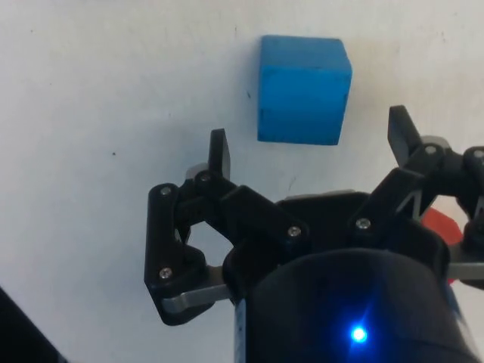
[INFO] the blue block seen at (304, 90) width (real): 5 cm
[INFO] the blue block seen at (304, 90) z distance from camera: 26 cm
